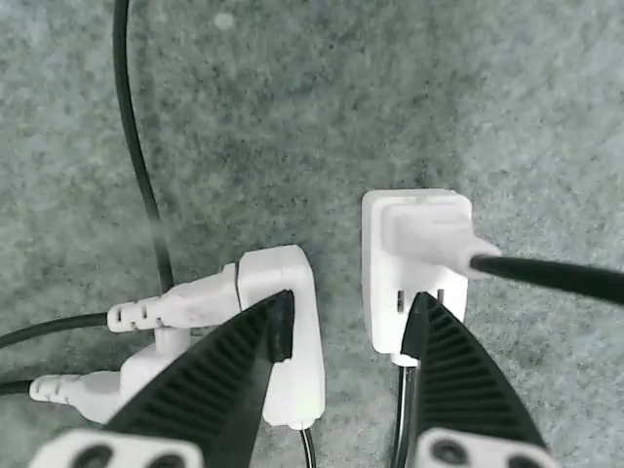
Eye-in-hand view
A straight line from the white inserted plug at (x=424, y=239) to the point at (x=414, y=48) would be 6cm long.
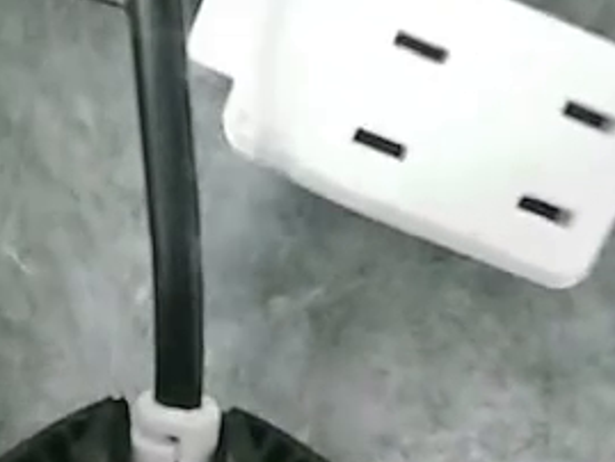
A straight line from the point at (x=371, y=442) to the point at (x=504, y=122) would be 6cm long.
